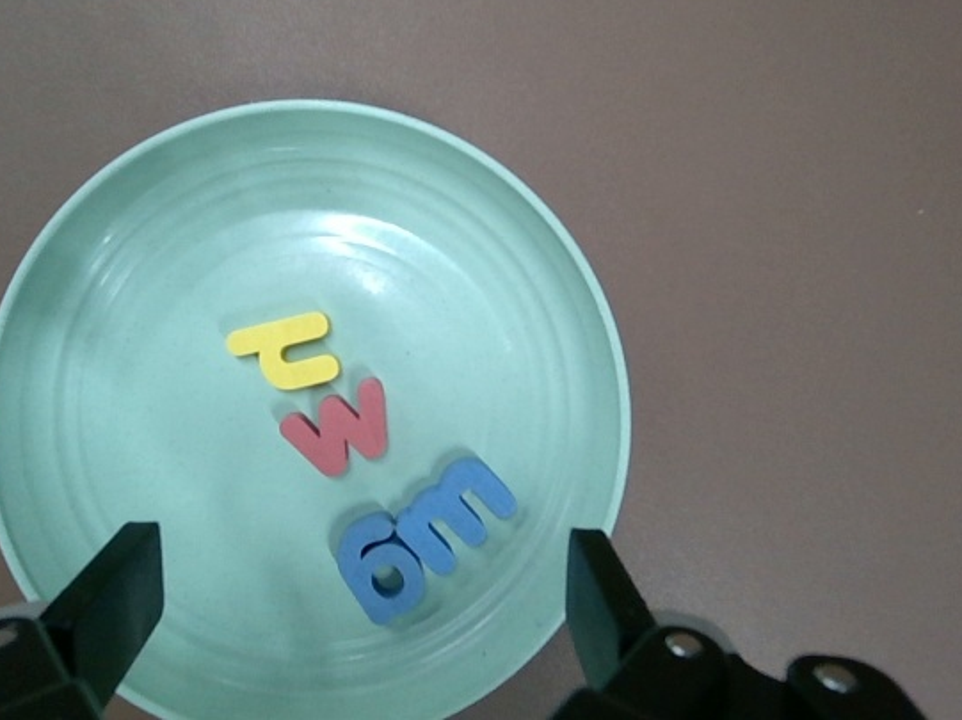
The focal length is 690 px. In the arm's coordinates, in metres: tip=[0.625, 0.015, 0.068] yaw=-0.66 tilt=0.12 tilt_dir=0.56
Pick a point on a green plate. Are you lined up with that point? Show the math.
Green plate: pixel (84, 329)
Where the gripper would land: (370, 491)
Error right in the picture: about -0.093 m
Error up in the picture: about 0.056 m
Picture right, in the arm's axes = (cos(yaw), sin(yaw)) = (cos(-0.66), sin(-0.66)) = (0.790, -0.613)
Picture up, in the arm's axes = (-sin(yaw), cos(yaw)) = (0.613, 0.790)
Move = error right * picture right + error up * picture up = -0.093 * (0.790, -0.613) + 0.056 * (0.613, 0.790) = (-0.039, 0.101) m
New position = tip + move = (0.625, 0.015) + (-0.039, 0.101) = (0.586, 0.116) m
Length of the move = sqrt((-0.039)^2 + 0.101^2) = 0.108 m
Lined up (within 0.02 m)? 0.108 >= 0.02, so no
